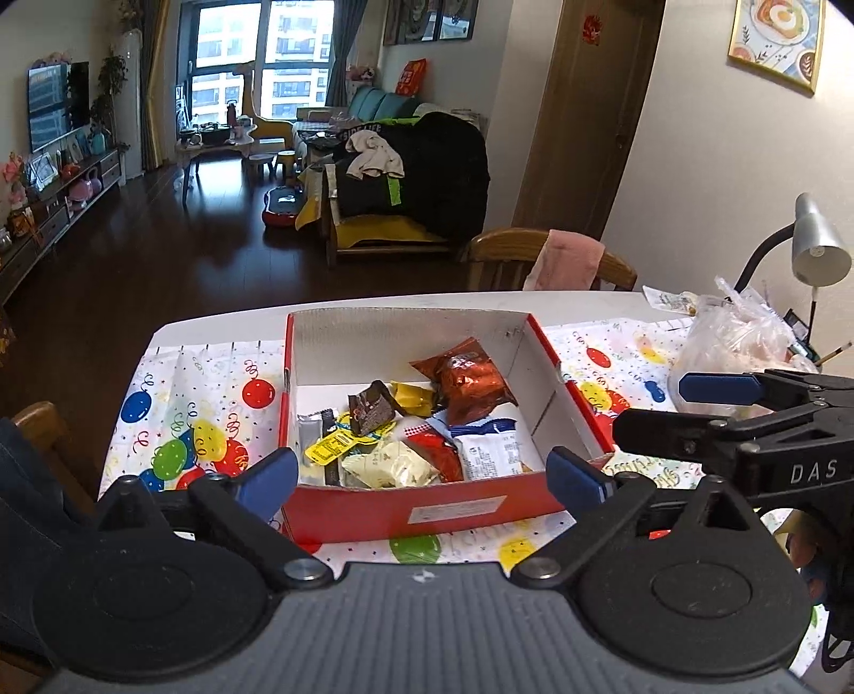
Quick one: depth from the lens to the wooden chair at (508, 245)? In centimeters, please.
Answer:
89.4 cm.
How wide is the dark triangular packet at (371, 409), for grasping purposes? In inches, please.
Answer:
2.1 in.
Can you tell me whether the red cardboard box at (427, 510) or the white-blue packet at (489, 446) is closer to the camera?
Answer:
The red cardboard box.
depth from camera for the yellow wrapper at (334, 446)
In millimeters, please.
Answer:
373 mm.
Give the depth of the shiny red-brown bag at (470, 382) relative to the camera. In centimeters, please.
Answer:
39.3 cm.
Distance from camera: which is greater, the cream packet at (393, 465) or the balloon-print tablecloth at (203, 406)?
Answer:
The balloon-print tablecloth.
